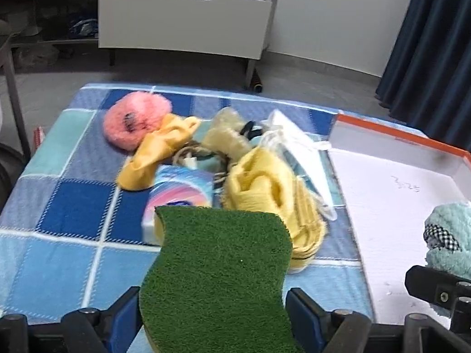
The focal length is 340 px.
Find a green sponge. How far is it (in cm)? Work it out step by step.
Pixel: (218, 294)
Endpoints: (139, 296), (282, 302)
Span in the image = √((282 − 139)² + (302 − 296)²) = 143 px
Actual span ≈ 5.6 cm
Distance from the camera = focal length × actual span / span in the image = 340 × 5.6 / 143 = 13.3 cm
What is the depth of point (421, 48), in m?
1.024
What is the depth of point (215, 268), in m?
0.138
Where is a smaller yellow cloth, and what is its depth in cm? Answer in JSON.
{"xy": [159, 153], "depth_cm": 27.1}
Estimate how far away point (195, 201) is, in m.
0.242
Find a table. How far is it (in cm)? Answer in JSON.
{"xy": [58, 221], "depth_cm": 23.9}
